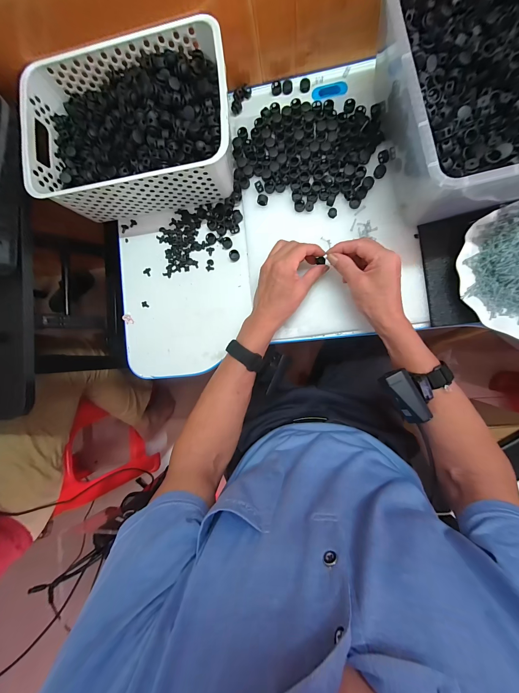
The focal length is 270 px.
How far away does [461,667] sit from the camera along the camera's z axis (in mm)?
155

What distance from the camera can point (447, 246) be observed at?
389mm

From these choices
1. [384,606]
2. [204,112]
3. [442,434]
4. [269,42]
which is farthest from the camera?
[269,42]

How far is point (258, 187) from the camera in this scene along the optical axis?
1.436 feet

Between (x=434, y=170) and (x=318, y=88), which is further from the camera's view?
(x=318, y=88)

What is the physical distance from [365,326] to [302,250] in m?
0.15

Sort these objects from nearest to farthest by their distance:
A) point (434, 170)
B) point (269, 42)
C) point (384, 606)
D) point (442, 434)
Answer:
point (384, 606), point (434, 170), point (442, 434), point (269, 42)

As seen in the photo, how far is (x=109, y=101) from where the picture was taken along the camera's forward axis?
0.41 m

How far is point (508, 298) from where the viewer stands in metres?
0.36

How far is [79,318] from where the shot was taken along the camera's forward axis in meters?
1.24

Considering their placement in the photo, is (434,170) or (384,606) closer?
(384,606)

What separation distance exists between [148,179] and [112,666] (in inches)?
19.28

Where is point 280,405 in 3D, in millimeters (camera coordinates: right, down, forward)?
(44, 121, 543)

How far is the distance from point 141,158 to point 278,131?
0.22m

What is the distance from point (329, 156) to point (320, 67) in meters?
0.16

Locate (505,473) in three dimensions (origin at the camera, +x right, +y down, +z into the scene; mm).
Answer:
(291, 150, 315)

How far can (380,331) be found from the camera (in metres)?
0.37

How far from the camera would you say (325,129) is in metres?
0.42

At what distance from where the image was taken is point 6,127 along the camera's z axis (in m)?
0.39

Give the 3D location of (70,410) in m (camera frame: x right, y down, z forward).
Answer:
(-0.497, 0.168, 0.700)

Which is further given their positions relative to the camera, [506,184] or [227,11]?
[227,11]

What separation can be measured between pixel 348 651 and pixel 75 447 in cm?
143.2

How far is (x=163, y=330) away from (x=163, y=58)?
1.287 ft
